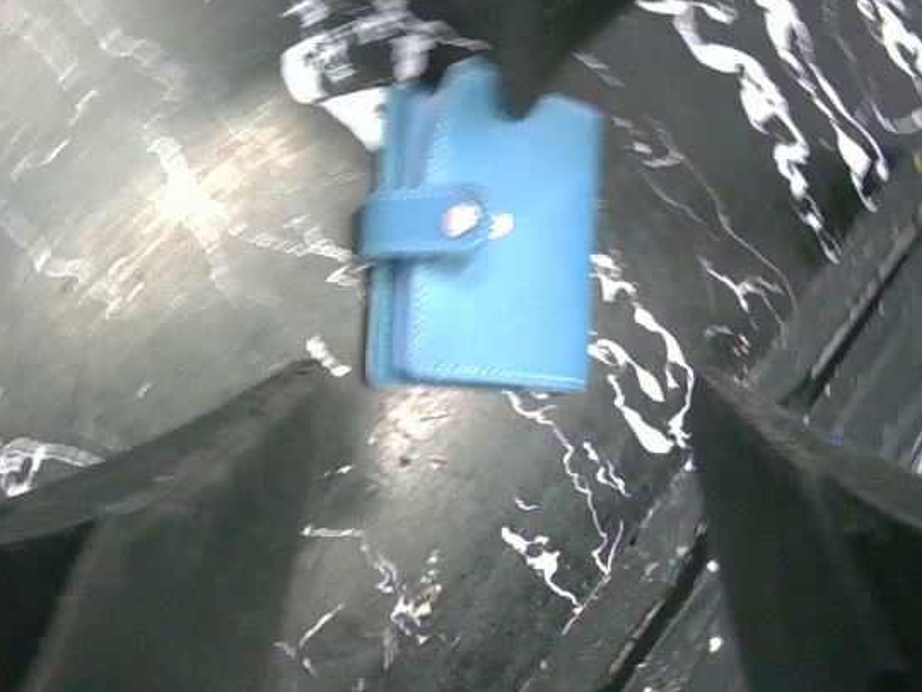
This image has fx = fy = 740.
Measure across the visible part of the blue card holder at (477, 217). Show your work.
Actual size ≈ 8.3 cm
Edge pixels: (359, 218), (592, 232)
Size in the image = √((592 − 359)² + (232 − 218)²) = 233 px
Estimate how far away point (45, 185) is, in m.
0.214
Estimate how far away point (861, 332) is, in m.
0.351
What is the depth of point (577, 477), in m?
0.276
